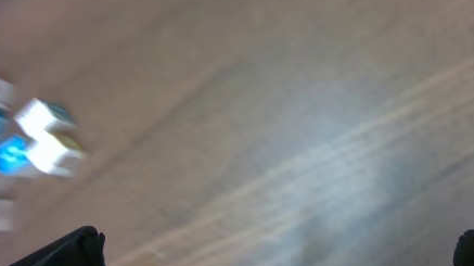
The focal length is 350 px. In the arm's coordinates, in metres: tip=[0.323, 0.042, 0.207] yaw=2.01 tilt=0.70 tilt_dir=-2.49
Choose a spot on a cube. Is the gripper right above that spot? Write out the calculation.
Cube: at (43, 117)
Where the gripper would land: (331, 222)
Offset right in the picture ≈ -0.284 m
Offset up in the picture ≈ 0.097 m
Picture right, in the arm's axes = (cos(yaw), sin(yaw)) = (cos(2.01), sin(2.01)) = (-0.425, 0.905)
Picture up, in the arm's axes = (-sin(yaw), cos(yaw)) = (-0.905, -0.425)
Move = offset right × picture right + offset up × picture up = -0.284 × (-0.425, 0.905) + 0.097 × (-0.905, -0.425) = (0.033, -0.298) m
Target = tip + move = (0.323, 0.042) + (0.033, -0.298) = (0.356, -0.256) m
Distance to move = √(0.033² + (-0.298)²) = 0.300 m
Lined up (within 0.02 m)? 0.300 ≥ 0.02, so no
